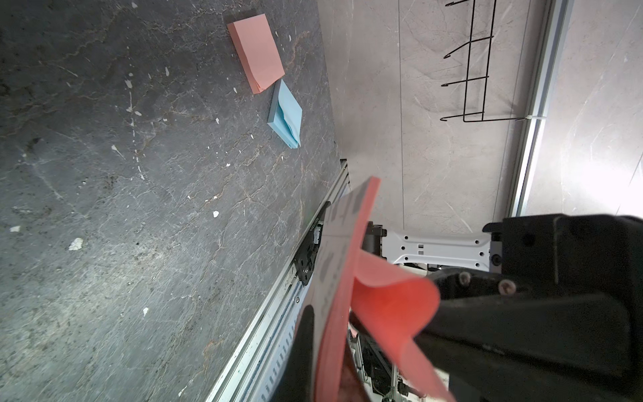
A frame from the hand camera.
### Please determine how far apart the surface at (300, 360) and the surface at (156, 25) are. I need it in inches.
10 in

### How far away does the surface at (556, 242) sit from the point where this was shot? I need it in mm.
100 mm

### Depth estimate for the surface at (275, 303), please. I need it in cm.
35 cm

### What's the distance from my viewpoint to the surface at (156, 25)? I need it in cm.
19 cm

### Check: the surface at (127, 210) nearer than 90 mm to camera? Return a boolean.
False

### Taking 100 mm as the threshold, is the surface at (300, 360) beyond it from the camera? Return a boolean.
False

